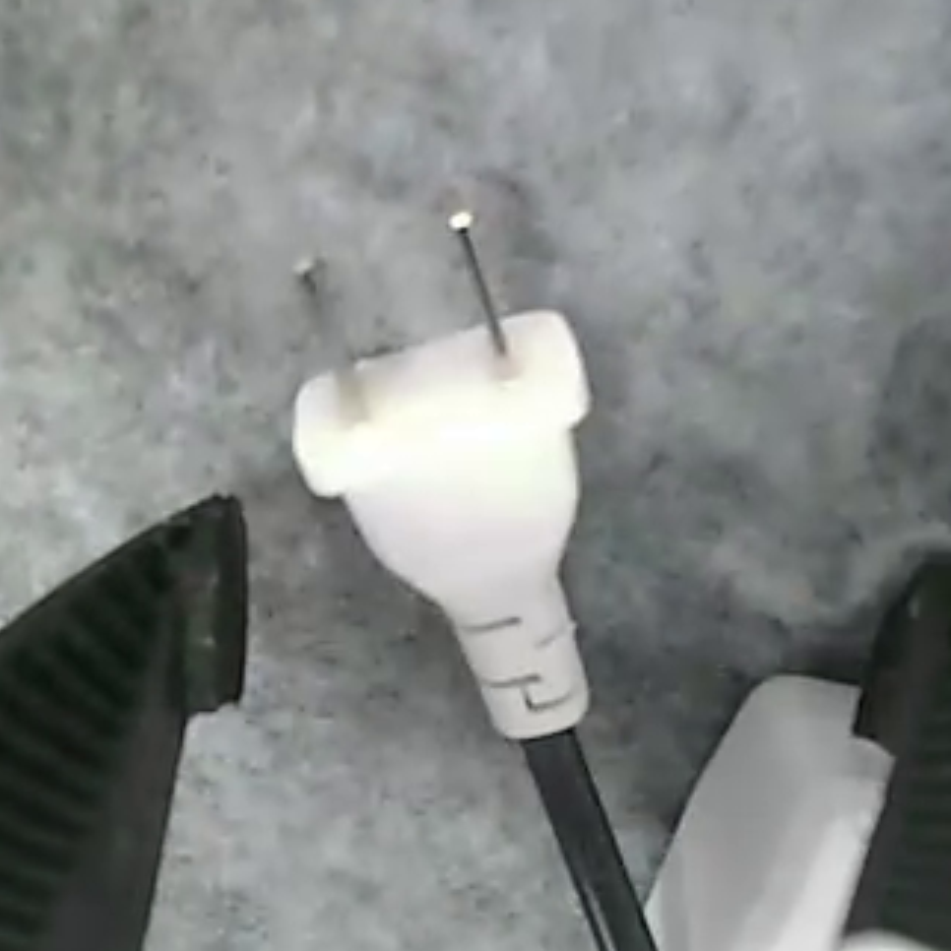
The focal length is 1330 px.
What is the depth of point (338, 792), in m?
0.14
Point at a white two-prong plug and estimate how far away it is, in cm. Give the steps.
Position in the image: (441, 438)
Edge pixels: (389, 569), (580, 420)
Apparent size = sqrt((580 - 389)^2 + (569 - 420)^2) = 242 px
Real size ≈ 2.1 cm
Distance = focal length * real size / apparent size = 1330 * 2.1 / 242 = 11.5 cm
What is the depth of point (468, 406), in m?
0.11
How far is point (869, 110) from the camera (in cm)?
10.7
